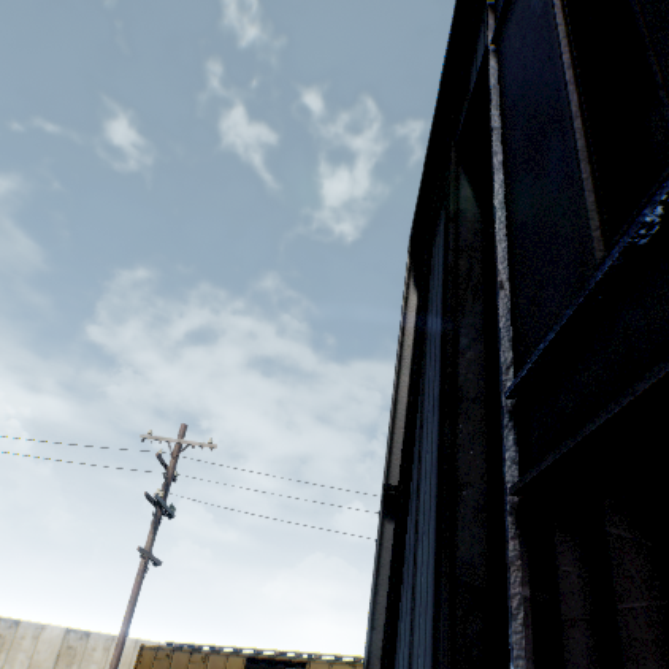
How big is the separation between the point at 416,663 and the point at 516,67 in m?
6.49

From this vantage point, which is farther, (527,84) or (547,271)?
(527,84)

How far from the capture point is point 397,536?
821 cm

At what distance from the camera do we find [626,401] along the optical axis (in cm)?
206

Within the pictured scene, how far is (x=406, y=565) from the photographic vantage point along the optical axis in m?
7.34

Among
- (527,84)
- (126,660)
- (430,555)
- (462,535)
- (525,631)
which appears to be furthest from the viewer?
(126,660)

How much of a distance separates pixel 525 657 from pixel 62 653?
29346mm

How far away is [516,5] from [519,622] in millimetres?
5585

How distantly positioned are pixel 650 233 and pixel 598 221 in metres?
0.63

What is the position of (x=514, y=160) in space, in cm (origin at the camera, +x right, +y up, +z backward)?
(153, 145, -455)

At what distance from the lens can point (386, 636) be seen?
301 inches

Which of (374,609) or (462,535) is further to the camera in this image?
(374,609)

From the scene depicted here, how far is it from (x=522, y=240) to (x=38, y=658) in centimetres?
3046

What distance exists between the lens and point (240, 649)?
65.1ft

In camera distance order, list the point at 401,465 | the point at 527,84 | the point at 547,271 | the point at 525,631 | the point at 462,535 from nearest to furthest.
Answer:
the point at 525,631 → the point at 547,271 → the point at 527,84 → the point at 462,535 → the point at 401,465

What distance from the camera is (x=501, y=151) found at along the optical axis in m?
5.03

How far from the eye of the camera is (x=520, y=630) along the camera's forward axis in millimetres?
2706

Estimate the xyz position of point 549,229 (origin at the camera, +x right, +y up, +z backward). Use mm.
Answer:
(1403, 670, -3450)

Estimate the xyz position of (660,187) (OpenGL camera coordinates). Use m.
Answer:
(1.36, 0.60, -2.24)

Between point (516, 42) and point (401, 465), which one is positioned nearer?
point (516, 42)

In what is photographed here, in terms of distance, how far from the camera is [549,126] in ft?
12.5

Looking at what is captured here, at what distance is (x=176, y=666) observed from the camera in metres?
18.5

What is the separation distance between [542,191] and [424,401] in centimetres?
481
